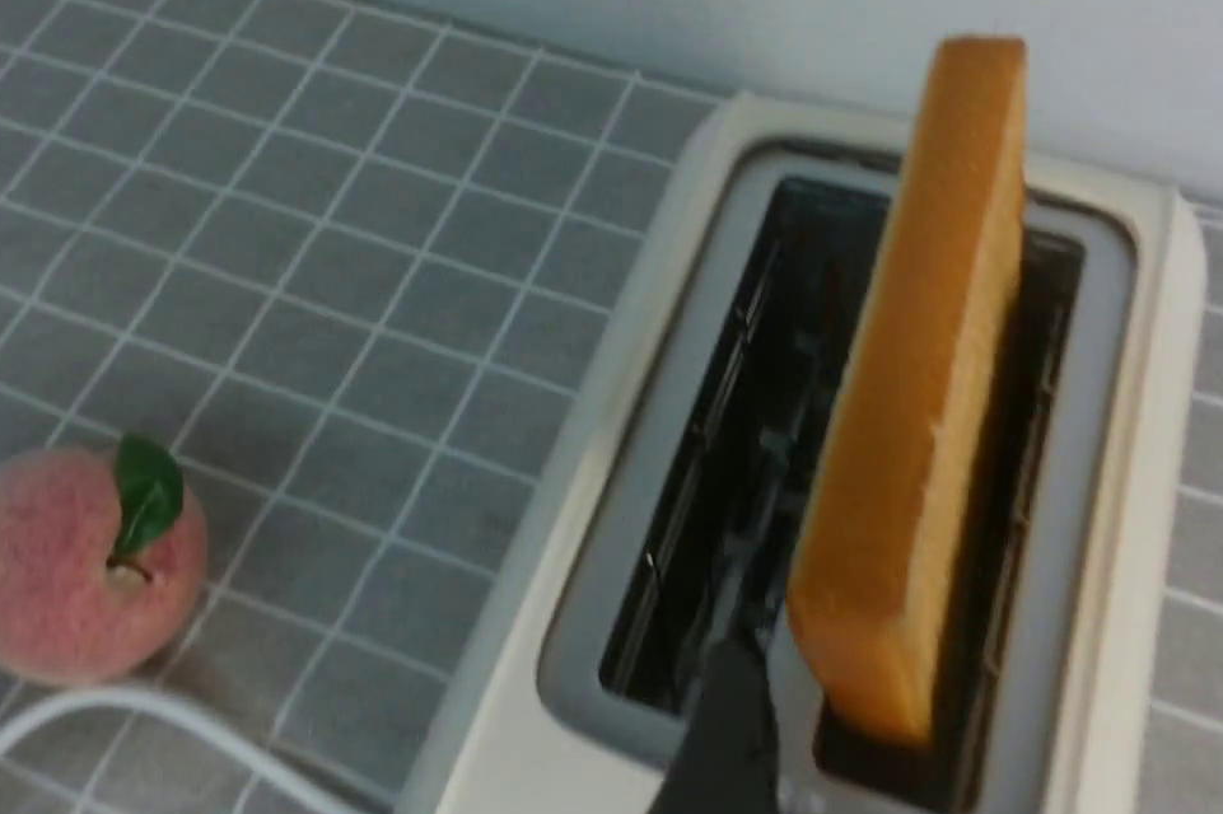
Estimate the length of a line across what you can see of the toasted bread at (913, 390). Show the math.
Actual size ≈ 13.6 cm
Edges: (849, 729), (981, 36)
Apparent size = √((981 − 849)² + (729 − 36)²) = 705 px
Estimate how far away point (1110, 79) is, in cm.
43.9
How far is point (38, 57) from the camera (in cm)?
59.2
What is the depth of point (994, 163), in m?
0.21
